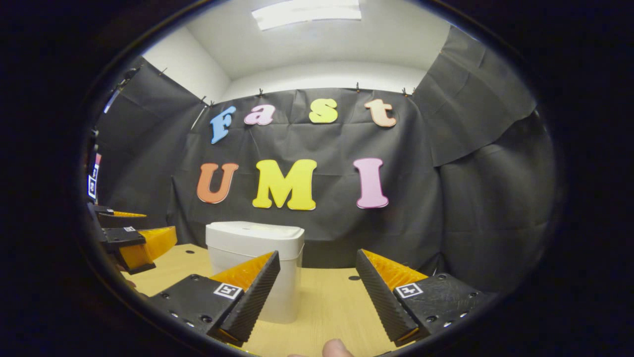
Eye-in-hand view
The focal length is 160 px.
Depth of point <215, 151> from the viewer?
0.91 m.

Tell me how far into the scene the bin at pixel <255, 248> sits, measured from the camera.
0.23 m.

Farther one, point <225, 82> or point <234, 120>?
Point <225, 82>.

Depth of point <311, 283> from the viewer?
0.52 m.

